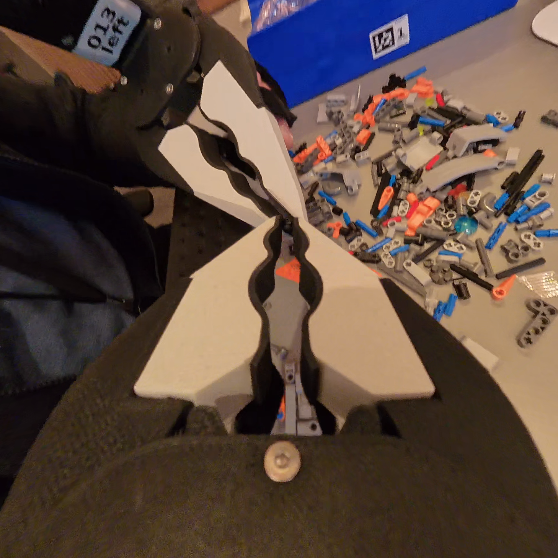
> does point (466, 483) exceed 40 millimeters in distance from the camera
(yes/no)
yes
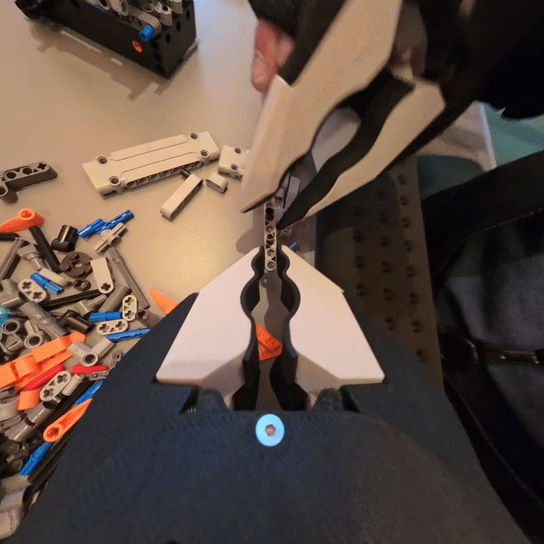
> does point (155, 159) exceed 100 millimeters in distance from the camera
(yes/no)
yes
